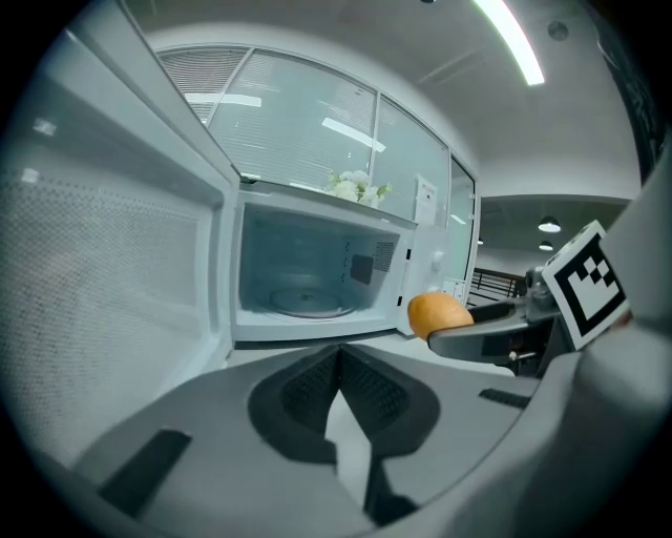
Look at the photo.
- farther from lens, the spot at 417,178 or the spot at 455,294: The spot at 417,178
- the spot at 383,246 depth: 346 mm
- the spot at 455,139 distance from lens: 1484 mm
